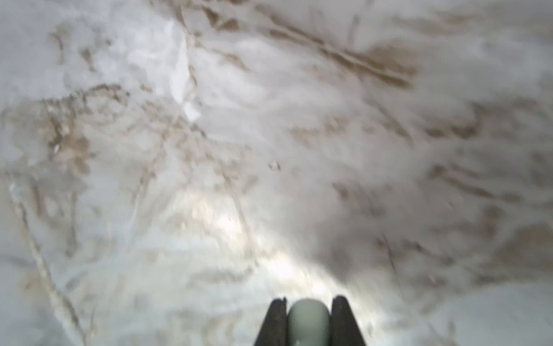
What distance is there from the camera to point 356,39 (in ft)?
0.321

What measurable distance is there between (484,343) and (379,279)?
0.043 m

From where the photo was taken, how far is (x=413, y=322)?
116mm

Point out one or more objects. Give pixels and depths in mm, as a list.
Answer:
- mint-green earbud [307,337]: 83 mm
- marble table [447,56]: 92 mm

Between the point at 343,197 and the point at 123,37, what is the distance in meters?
0.100

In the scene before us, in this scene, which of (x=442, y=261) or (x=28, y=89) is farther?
(x=28, y=89)

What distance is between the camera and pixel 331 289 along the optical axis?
0.121 meters

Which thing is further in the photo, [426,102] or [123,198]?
[123,198]

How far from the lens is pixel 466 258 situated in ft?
0.347

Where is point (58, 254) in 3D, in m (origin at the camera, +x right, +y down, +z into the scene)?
(-0.094, 0.032, 0.150)

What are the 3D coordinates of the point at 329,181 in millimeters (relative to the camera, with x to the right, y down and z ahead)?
(20, 3, 112)

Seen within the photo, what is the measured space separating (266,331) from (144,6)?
110 mm

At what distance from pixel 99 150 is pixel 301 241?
88mm

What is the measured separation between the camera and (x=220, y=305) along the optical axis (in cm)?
13.5

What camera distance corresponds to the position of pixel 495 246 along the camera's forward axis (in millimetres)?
102

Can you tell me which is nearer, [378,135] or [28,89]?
[378,135]

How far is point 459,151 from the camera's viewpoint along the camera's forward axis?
0.098 m

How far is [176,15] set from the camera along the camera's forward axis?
112mm
